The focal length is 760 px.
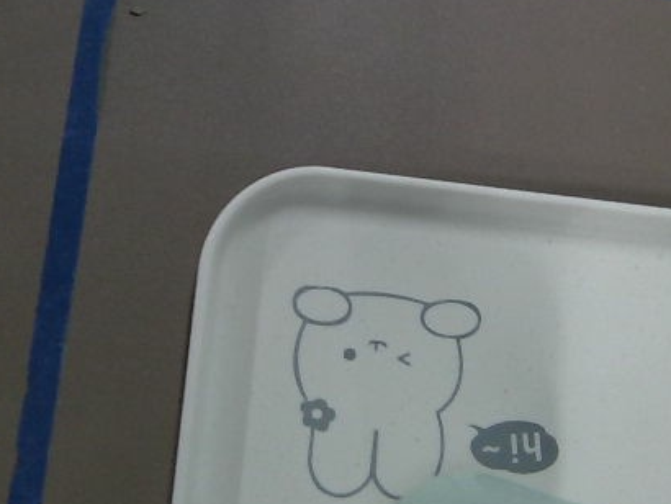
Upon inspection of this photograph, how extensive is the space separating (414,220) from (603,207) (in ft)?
0.201

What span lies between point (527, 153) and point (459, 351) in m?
0.069

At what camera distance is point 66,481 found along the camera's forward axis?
22.7 cm

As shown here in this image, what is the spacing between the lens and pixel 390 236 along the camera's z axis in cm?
23.9

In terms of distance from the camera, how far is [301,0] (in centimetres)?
24.1

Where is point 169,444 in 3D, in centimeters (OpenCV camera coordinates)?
(-5.0, 5.8, 23.2)

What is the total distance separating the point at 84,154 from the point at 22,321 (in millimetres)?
54

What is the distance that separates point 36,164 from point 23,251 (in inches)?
1.05

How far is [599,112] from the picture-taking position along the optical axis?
0.827ft

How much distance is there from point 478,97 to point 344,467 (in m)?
0.125

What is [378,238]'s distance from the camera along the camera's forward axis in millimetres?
238

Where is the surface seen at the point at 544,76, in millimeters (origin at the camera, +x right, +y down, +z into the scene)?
(69, -59, 250)

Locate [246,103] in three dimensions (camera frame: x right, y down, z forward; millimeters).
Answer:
(-28, -47, 238)

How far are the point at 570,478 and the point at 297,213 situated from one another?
4.74 inches

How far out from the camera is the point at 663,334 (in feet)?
0.818

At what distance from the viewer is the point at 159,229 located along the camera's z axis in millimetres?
233

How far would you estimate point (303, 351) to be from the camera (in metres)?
0.235

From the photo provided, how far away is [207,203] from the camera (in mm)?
235
